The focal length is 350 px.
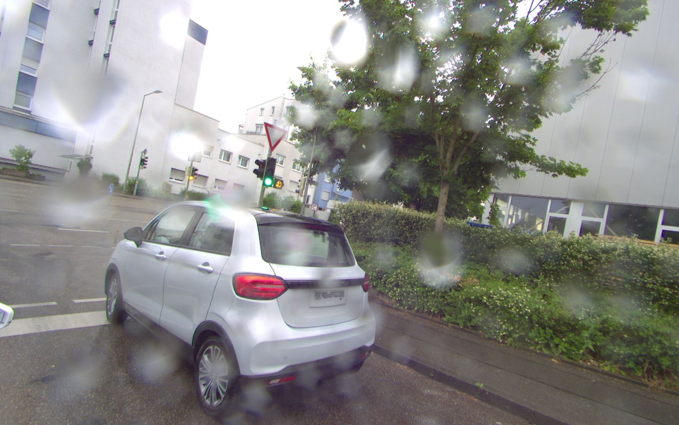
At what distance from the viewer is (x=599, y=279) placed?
20.3 feet

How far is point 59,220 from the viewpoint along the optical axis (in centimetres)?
1294

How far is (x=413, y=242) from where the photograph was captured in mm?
9311

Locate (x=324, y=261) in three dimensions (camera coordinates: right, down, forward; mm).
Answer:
(-166, 375, 3463)

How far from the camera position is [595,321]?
481 cm

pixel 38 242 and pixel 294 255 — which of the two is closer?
pixel 294 255

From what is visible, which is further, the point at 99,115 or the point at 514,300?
the point at 99,115

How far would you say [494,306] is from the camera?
5644mm

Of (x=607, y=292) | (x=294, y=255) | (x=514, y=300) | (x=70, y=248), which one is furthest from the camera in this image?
(x=70, y=248)

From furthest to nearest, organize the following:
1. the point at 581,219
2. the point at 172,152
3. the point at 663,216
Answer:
1. the point at 172,152
2. the point at 581,219
3. the point at 663,216

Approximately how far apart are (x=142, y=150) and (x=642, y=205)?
35.5 meters

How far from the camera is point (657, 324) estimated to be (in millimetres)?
4614

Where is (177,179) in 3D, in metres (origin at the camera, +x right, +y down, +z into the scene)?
(-16.89, -4.21, 36.04)

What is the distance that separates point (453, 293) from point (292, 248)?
3552 millimetres

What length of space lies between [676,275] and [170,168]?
3747cm

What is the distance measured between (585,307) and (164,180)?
36.5 meters

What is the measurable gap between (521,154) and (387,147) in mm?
3264

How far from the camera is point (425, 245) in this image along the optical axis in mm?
8287

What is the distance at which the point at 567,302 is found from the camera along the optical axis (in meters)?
5.72

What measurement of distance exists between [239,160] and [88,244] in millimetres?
34007

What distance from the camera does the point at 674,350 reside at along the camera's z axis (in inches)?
169

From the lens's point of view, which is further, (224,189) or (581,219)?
(224,189)

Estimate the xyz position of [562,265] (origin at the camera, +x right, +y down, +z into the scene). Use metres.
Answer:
(4.17, 0.78, 6.59)
